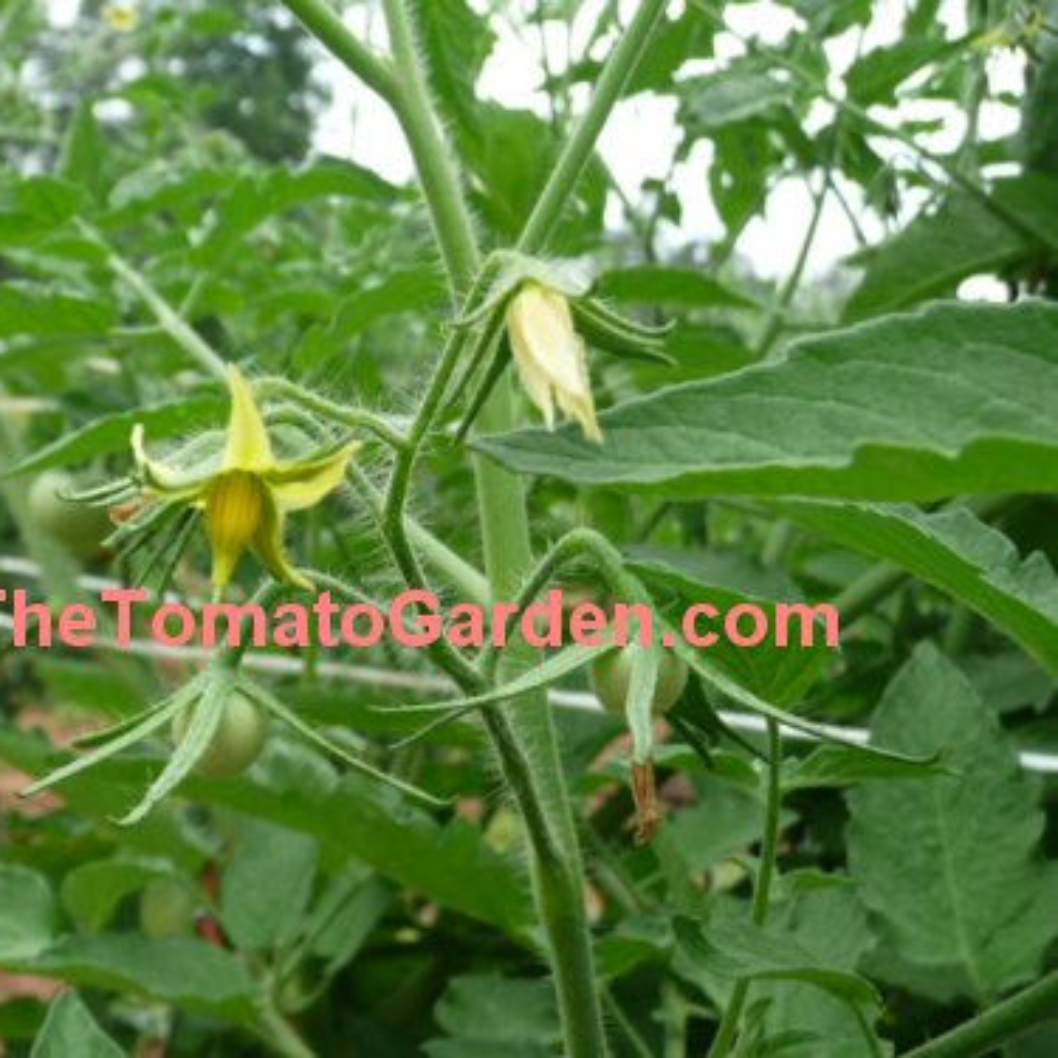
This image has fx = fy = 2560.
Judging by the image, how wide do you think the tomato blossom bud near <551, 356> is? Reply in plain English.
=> Probably around 7 millimeters.
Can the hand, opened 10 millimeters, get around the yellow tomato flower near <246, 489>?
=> no
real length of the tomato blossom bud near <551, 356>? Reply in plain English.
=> About 19 millimeters, I think.
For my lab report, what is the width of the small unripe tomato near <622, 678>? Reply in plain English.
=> Close to 11 millimeters.
